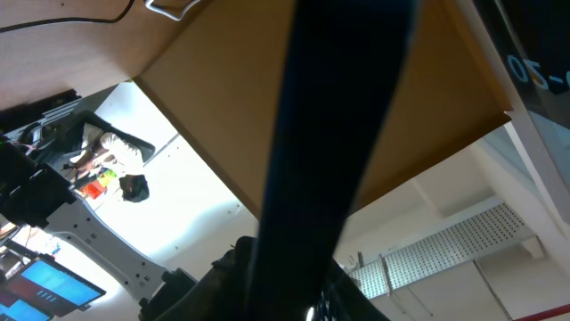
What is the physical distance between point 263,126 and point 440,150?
0.55 metres

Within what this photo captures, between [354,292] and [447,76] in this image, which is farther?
[447,76]

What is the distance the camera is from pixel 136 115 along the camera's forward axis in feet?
8.91

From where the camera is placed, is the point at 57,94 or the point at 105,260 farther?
the point at 57,94

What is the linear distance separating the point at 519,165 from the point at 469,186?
1.08 meters

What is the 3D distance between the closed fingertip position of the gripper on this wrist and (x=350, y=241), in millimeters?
2731

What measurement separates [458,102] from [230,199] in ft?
8.23

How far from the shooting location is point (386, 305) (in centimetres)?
239.3

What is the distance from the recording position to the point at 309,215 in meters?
0.07

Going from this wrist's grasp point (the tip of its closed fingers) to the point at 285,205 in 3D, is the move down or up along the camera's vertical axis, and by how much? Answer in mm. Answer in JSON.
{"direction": "up", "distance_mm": 23}

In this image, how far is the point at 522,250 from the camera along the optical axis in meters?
1.99

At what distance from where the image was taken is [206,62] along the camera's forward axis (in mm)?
865

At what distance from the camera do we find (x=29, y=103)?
19.09 inches

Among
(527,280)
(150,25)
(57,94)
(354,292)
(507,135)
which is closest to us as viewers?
(354,292)

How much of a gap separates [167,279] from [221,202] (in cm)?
261.6

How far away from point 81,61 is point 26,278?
1.48m

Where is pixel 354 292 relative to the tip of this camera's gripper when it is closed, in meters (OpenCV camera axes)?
(0.019, 0.001, -0.019)

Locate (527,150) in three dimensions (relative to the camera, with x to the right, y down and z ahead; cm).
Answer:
(74.7, -3.4, 88.3)

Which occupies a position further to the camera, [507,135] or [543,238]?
[543,238]

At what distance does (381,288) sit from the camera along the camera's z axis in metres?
2.41

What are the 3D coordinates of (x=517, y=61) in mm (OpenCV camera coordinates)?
(536, -232, 663)

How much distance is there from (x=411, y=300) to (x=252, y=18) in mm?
2426

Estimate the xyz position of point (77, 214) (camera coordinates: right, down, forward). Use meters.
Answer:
(-0.331, 0.084, 0.454)

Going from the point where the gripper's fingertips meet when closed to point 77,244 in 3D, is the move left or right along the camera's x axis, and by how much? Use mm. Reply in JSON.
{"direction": "left", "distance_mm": 322}

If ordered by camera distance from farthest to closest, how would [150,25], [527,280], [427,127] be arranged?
[527,280] → [427,127] → [150,25]

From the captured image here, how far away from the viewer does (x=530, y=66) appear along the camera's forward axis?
24.97 inches

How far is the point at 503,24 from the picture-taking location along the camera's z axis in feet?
2.06
